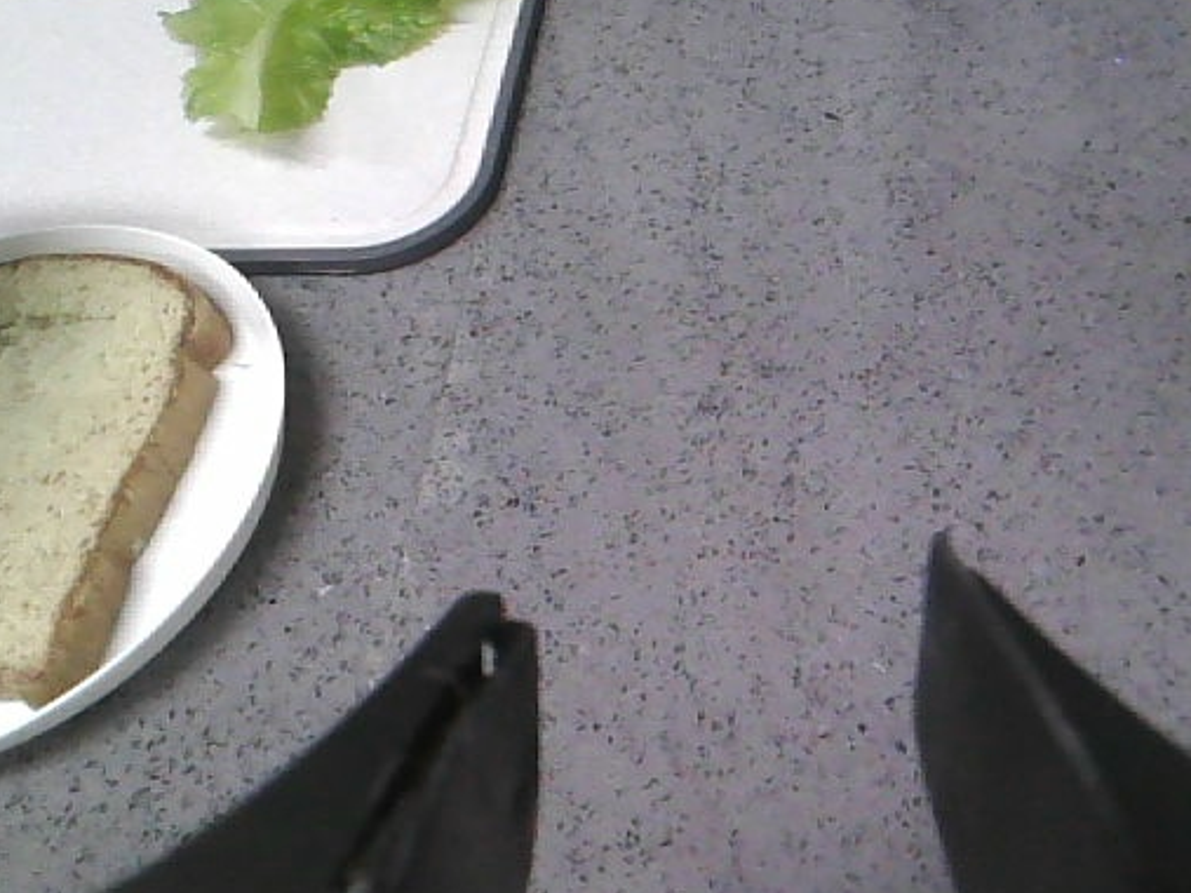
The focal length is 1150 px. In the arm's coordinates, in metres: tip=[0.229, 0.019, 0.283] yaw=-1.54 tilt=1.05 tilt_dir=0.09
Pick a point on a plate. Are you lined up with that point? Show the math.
Plate: pixel (221, 494)
Where the gripper would land, going straight down: below the picture
Gap right in the picture ≈ -0.160 m
Gap up in the picture ≈ 0.132 m
Picture right, in the arm's axes = (cos(yaw), sin(yaw)) = (cos(-1.54), sin(-1.54)) = (0.031, -1.000)
Picture up, in the arm's axes = (-sin(yaw), cos(yaw)) = (1.000, 0.031)
Move = gap right × picture right + gap up × picture up = -0.160 × (0.031, -1.000) + 0.132 × (1.000, 0.031) = (0.127, 0.164) m
New position = tip + move = (0.229, 0.019) + (0.127, 0.164) = (0.356, 0.183) m
Distance to move = √(0.127² + 0.164²) = 0.207 m
Lined up (within 0.02 m)? 0.207 ≥ 0.02, so no
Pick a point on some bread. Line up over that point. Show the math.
Bread: pixel (85, 353)
Where the gripper would land, going straight down: below the picture
Gap right in the picture ≈ -0.206 m
Gap up in the picture ≈ 0.174 m
Picture right, in the arm's axes = (cos(yaw), sin(yaw)) = (cos(-1.54), sin(-1.54)) = (0.031, -1.000)
Picture up, in the arm's axes = (-sin(yaw), cos(yaw)) = (1.000, 0.031)
Move = gap right × picture right + gap up × picture up = -0.206 × (0.031, -1.000) + 0.174 × (1.000, 0.031) = (0.168, 0.211) m
New position = tip + move = (0.229, 0.019) + (0.168, 0.211) = (0.397, 0.230) m
Distance to move = √(0.168² + 0.211²) = 0.270 m
Lined up to begin with (within 0.02 m)? 0.270 ≥ 0.02, so no
